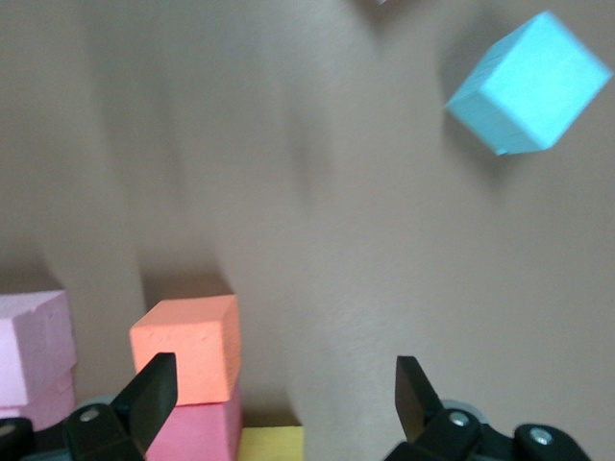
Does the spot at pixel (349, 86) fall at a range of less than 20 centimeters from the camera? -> No.
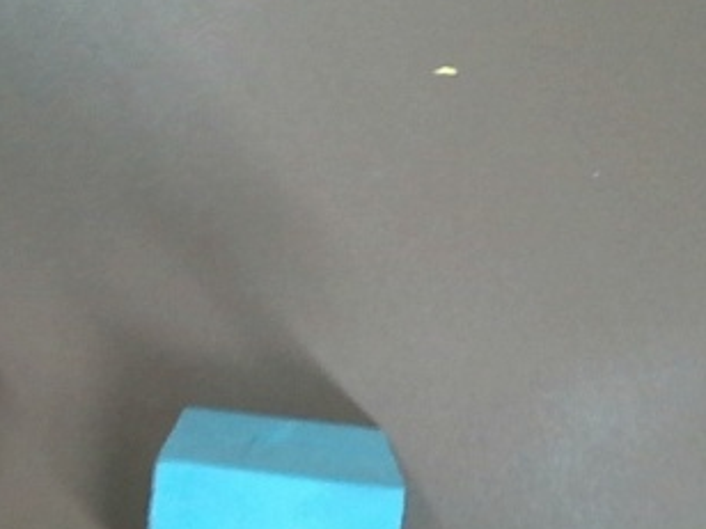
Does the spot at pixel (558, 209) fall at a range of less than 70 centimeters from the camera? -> Yes.
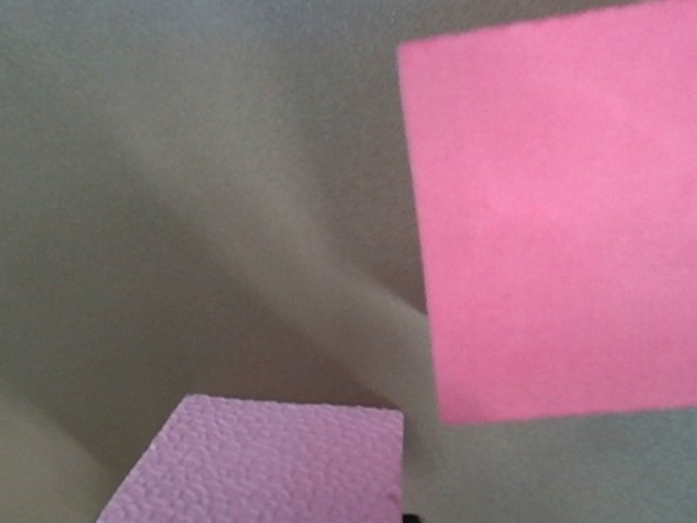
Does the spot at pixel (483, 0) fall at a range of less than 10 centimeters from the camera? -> No.
